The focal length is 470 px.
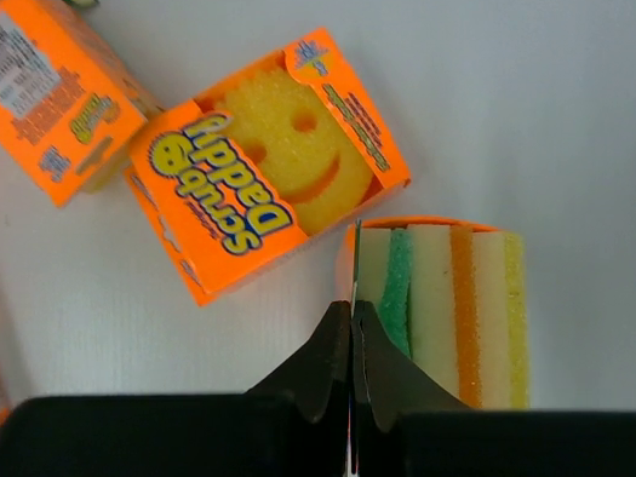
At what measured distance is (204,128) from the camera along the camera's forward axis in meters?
0.27

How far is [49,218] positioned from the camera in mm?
310

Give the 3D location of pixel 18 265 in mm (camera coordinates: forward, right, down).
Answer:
(308, -188, 17)

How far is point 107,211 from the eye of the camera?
1.016ft

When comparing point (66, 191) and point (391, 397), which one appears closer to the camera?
point (391, 397)

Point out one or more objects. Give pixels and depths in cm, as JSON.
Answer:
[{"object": "smiley-face pack", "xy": [268, 180], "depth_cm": 26.8}, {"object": "striped pack", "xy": [446, 314], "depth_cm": 15.4}]

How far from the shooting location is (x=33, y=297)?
305mm

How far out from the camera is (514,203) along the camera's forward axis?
0.30 metres

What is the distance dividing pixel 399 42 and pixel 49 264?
0.877 ft

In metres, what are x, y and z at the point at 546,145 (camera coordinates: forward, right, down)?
(0.304, 0.151, -0.061)

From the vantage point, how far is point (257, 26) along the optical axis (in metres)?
0.32

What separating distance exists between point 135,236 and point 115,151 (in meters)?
0.07

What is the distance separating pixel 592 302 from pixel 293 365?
269 mm

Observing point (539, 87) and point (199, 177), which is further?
point (539, 87)

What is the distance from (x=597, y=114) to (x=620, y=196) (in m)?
0.06

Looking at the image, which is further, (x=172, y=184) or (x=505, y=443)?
(x=172, y=184)

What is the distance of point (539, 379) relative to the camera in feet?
0.94

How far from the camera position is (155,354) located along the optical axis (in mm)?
298
